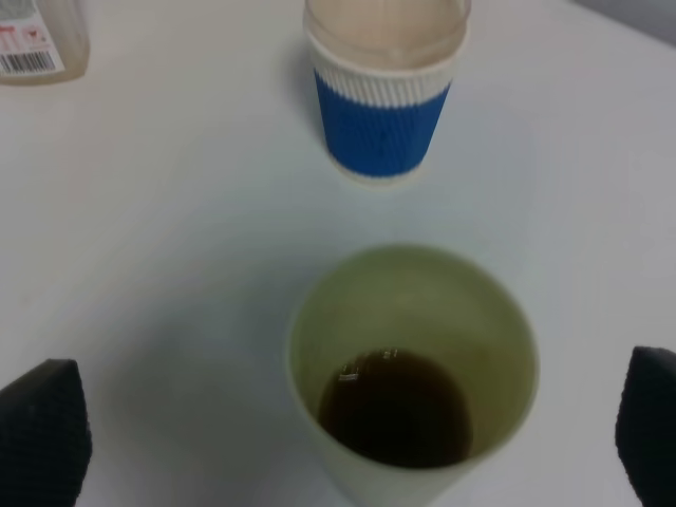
Prompt: If this were one lens of a stereo pair, which would show the smaller disparity between left and right images: the bottle at (43, 34) or the cup?
Response: The bottle

Prompt: Which is nearer to bumping into the bottom border of the picture: the cup or the bottle at (43, 34)?
Response: The cup

Prompt: If the cup were pushed sideways until it fit snugly against the bottle at (43, 34), which way would it travel in the photo, left or right?
Response: Left

Prompt: If the photo were rotated 180 degrees, which side of the bottle at (43, 34) would the cup be on, right or left?
Response: Left

Prompt: If the camera were focused on the cup, would switching to the bottle at (43, 34) mean focusing nearer?
Response: No

